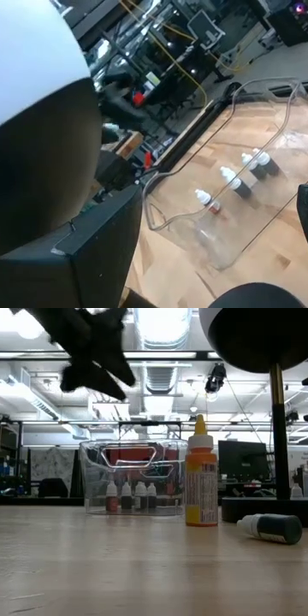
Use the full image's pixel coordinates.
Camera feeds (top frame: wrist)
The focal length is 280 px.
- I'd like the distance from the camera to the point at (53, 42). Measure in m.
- ~0.129 m
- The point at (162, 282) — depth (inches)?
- ~17.1 in
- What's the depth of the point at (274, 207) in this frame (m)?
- ~0.346 m
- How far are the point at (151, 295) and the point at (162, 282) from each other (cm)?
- ~2.4 cm
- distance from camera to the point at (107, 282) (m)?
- ~0.077 m
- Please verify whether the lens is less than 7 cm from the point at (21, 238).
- no
